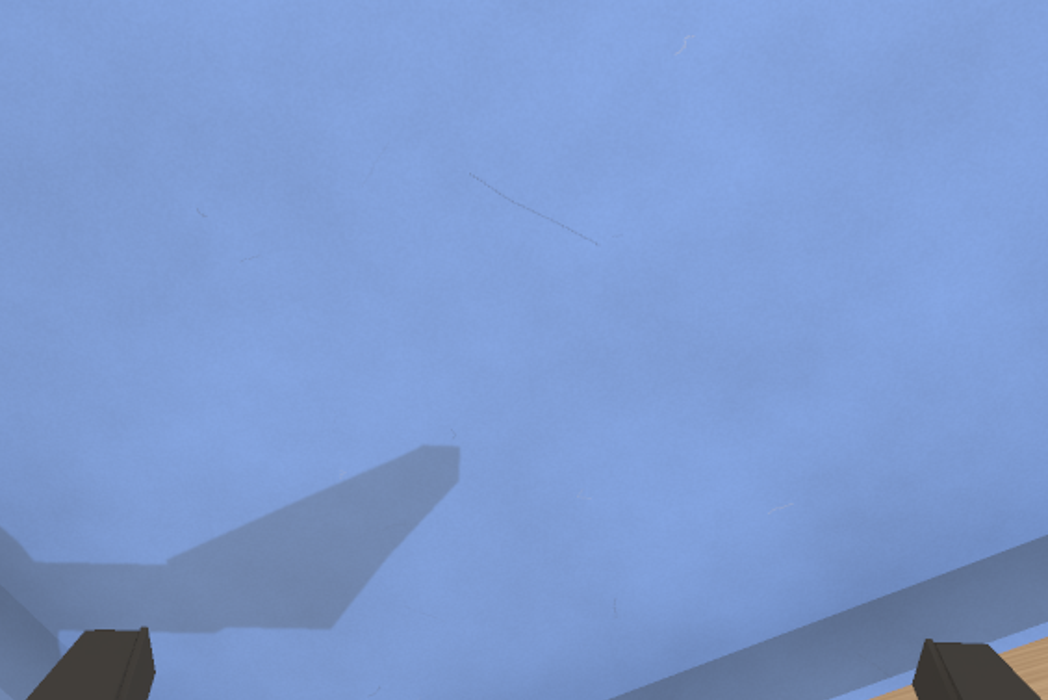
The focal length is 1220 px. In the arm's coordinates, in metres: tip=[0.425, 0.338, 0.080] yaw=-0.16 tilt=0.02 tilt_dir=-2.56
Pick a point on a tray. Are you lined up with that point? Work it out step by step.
Tray: pixel (477, 301)
Going straight down, the gripper lands at: (520, 276)
Gap right in the picture ≈ -0.008 m
Gap up in the picture ≈ -0.005 m
Picture right, in the arm's axes = (cos(yaw), sin(yaw)) = (cos(-0.16), sin(-0.16)) = (0.987, -0.159)
Picture up, in the arm's axes = (-sin(yaw), cos(yaw)) = (0.159, 0.987)
Move = gap right * picture right + gap up * picture up = -0.008 * (0.987, -0.159) + (-0.005) * (0.159, 0.987) = (-0.009, -0.004) m
Target = tip + move = (0.425, 0.338) + (-0.009, -0.004) = (0.416, 0.334) m
Length of the move = sqrt((-0.009)^2 + (-0.004)^2) = 0.010 m
Lined up (within 0.02 m)? 0.010 < 0.02, so yes
